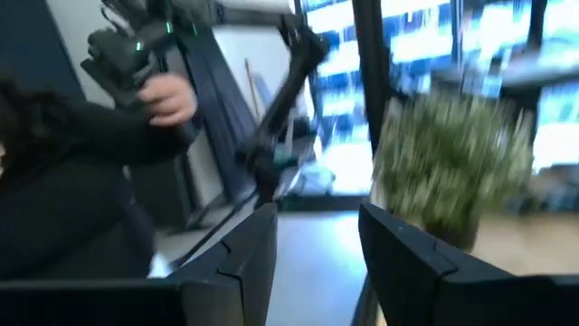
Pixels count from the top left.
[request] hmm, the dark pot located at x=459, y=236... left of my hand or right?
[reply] Right
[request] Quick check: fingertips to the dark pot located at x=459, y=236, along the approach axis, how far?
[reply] 8.9 inches
